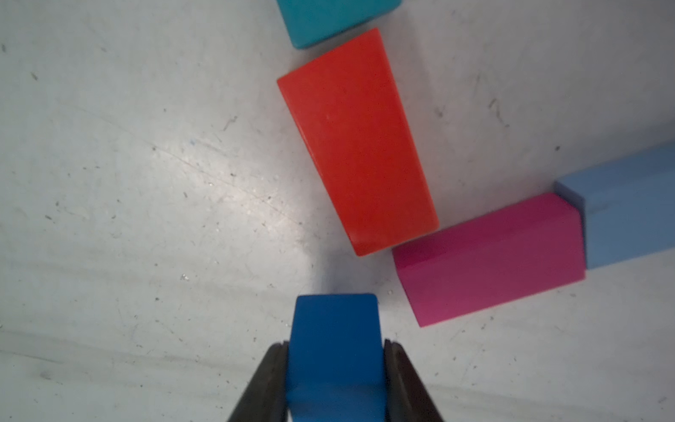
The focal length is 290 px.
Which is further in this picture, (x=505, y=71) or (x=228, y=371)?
(x=228, y=371)

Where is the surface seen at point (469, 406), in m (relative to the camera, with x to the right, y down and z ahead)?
(0.071, 0.098, 0.158)

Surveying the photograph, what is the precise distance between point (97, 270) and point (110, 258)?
0.033ft

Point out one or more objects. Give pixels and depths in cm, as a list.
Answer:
- red brick (357, 140): 8.0 cm
- blue cube (335, 361): 8.4 cm
- pink brick (491, 255): 9.4 cm

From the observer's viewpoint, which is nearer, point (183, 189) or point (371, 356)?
point (371, 356)

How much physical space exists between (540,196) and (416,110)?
2.06 inches

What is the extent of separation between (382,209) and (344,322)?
3.5cm

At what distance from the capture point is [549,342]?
0.135 meters

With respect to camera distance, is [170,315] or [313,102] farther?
[170,315]

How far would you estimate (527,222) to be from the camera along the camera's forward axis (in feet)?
0.301

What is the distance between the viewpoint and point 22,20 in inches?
3.28

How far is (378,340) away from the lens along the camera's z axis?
3.47 inches

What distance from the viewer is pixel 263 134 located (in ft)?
0.317

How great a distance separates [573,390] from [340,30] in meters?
0.191

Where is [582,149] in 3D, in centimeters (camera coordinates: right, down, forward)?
(8.3, -1.9, 9.5)

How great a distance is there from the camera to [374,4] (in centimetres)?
6.7

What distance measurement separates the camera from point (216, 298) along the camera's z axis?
130 millimetres

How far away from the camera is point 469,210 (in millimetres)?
107
